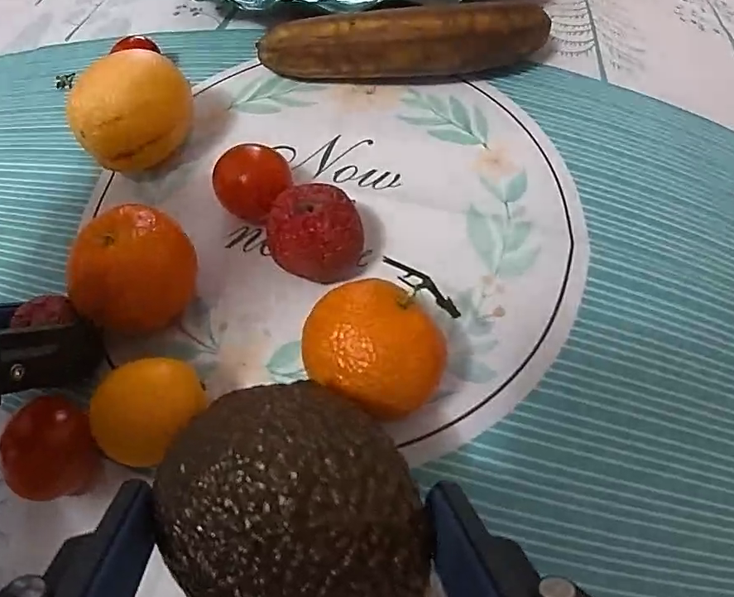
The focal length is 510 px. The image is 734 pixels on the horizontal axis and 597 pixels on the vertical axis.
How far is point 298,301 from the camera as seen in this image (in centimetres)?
16.9

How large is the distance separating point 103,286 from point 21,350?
0.033 metres

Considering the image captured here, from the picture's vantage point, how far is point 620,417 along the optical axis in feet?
0.482

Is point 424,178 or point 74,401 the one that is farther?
point 424,178

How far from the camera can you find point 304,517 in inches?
3.47

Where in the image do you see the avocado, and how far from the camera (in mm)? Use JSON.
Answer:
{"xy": [294, 519], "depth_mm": 88}

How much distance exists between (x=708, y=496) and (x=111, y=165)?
0.256m

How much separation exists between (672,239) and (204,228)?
18.5 cm

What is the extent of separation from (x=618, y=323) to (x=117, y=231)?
169 millimetres

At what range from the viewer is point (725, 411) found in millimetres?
145

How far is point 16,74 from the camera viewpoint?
0.869 feet

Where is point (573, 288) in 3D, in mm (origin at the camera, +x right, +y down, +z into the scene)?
(73, -5, 168)

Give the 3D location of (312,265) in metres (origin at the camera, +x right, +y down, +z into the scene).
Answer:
(-0.017, -0.010, 0.159)

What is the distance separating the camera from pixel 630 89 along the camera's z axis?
0.218 meters

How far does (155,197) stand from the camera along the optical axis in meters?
0.196

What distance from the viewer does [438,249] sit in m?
0.177

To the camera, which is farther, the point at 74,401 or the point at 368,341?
the point at 74,401

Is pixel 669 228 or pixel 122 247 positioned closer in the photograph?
pixel 122 247
